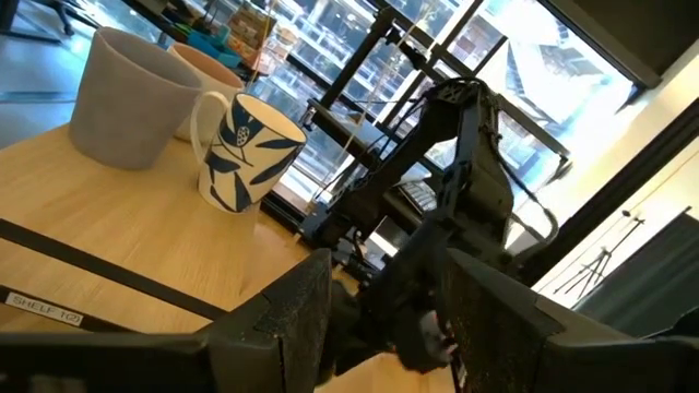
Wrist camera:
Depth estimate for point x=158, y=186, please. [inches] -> Around 13.4 inches.
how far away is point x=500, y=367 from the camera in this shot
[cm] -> Around 7.1 centimetres.
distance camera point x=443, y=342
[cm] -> Around 34.4 centimetres.
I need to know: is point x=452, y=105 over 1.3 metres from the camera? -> No.
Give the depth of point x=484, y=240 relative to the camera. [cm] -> Around 31.4 centimetres.
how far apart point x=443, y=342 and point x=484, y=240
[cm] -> Around 11.1 centimetres.
